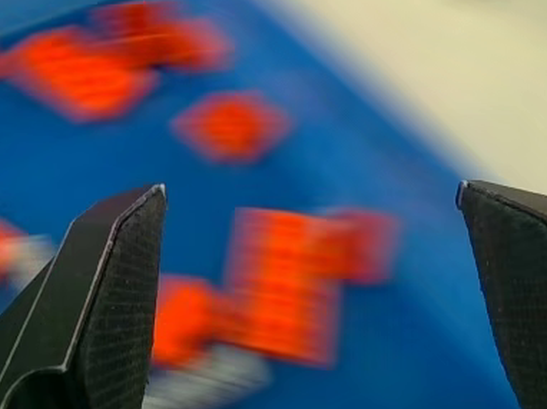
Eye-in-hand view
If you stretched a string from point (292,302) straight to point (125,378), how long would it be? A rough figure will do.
15 cm.
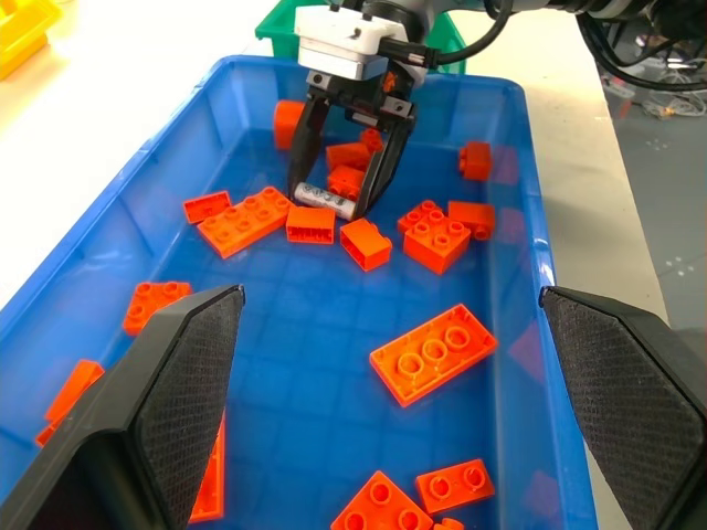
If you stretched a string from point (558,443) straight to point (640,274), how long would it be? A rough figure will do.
18 cm.
